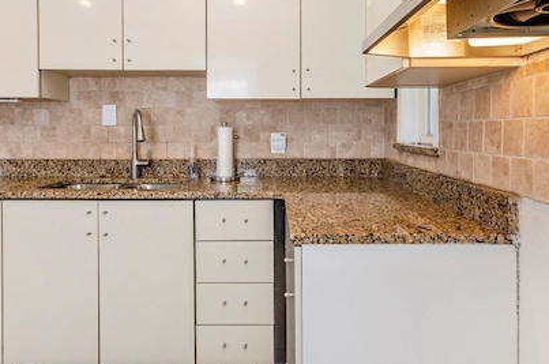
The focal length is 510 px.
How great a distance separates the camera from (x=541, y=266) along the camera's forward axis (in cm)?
123

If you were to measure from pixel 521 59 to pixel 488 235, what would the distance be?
18.9 inches

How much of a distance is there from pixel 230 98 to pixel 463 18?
1.70 metres

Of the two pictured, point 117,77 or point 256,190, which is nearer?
point 256,190

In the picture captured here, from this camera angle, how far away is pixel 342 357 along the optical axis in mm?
1317

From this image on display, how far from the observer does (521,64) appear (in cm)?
137

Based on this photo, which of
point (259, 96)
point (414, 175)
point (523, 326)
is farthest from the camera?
point (259, 96)

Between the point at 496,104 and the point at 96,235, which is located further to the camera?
the point at 96,235

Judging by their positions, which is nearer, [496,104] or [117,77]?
[496,104]

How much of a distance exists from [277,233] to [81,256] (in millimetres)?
896

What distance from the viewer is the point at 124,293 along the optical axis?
2347 mm

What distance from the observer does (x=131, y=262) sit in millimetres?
2335

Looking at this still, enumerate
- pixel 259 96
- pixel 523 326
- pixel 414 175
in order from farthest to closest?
1. pixel 259 96
2. pixel 414 175
3. pixel 523 326

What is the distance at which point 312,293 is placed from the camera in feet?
4.30

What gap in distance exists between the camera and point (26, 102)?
2.89 m

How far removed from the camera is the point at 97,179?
288cm

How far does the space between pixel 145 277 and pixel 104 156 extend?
900mm

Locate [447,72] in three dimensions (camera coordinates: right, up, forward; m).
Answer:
(0.52, 0.33, 1.53)

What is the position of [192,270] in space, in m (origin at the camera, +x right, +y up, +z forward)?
(-0.37, -0.40, 2.34)

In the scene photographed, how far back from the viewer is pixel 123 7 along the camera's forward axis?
2.53 m

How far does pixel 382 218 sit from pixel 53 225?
5.03 ft

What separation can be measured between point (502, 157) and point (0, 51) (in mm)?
2363

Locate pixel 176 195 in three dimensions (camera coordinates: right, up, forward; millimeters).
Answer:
(-440, -60, 2297)
